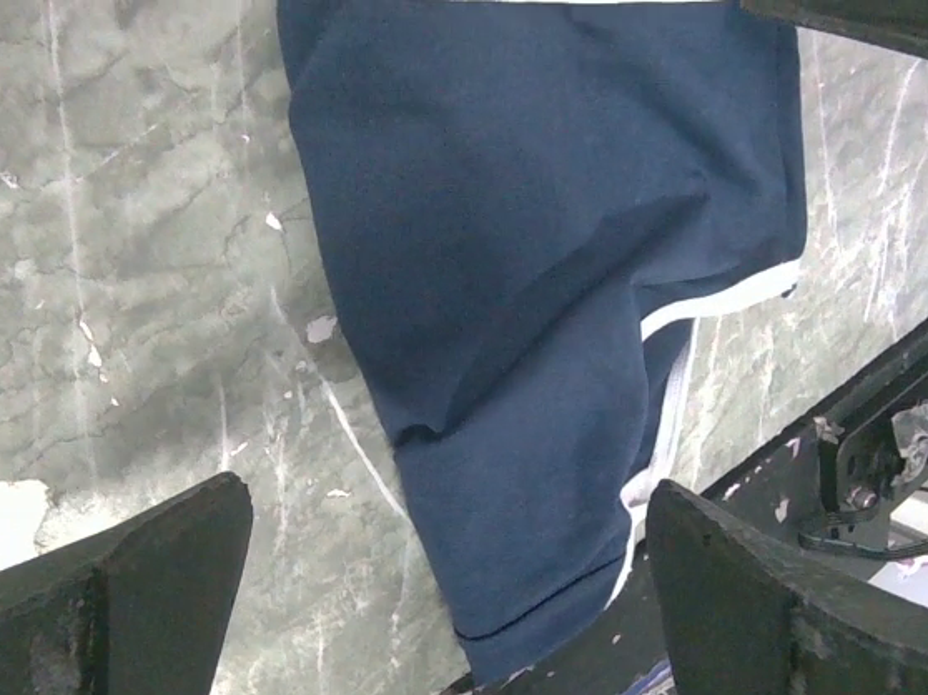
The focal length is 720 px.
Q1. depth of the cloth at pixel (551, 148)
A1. 189 mm.

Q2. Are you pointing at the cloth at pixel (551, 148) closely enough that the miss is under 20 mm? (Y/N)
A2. N.

